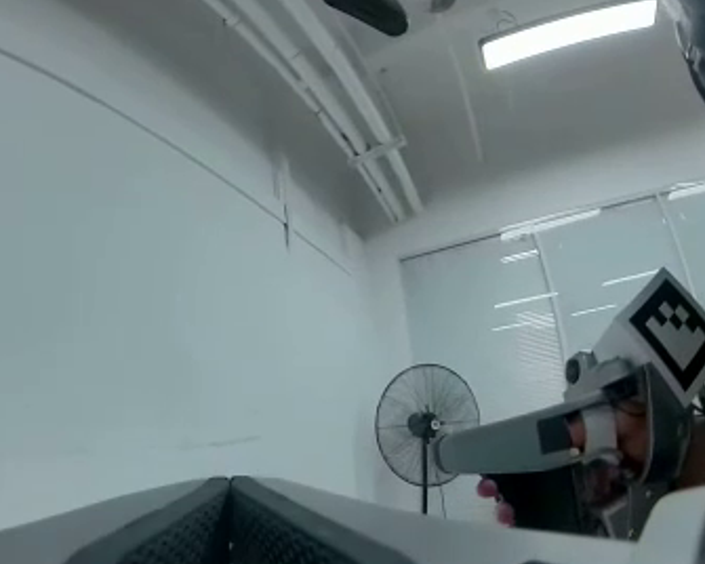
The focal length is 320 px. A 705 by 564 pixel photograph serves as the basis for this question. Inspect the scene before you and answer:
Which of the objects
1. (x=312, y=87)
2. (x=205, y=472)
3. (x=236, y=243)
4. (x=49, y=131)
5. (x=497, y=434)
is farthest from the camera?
(x=312, y=87)

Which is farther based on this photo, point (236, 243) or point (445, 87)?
point (445, 87)

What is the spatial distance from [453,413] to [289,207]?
1.644m

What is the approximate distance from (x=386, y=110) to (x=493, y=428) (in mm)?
2525

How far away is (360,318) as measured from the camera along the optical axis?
2381 mm

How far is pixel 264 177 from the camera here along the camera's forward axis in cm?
163.6

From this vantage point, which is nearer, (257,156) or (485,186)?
(257,156)

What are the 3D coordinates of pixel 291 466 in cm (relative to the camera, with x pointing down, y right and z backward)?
(78.8, -21.6, -122.0)

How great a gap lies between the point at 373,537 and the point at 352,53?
2427 millimetres

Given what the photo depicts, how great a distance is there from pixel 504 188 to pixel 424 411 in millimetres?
1804

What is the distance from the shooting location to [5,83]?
17.76 inches

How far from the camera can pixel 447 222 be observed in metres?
2.715

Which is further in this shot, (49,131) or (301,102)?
(301,102)

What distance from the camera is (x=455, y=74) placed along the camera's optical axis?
2.558 meters

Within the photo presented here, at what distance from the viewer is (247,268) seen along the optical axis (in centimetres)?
126.7

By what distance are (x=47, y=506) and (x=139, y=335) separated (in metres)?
0.500

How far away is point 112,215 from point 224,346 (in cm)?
57.3

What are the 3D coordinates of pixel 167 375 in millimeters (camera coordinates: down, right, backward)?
(267, -513, -766)

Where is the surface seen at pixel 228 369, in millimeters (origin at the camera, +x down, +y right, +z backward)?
(303, -415, -1010)

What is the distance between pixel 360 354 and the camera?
224.1cm

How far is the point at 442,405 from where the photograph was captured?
2.098 metres

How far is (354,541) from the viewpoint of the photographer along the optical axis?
0.062 m

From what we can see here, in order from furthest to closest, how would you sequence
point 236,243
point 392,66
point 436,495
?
1. point 392,66
2. point 436,495
3. point 236,243
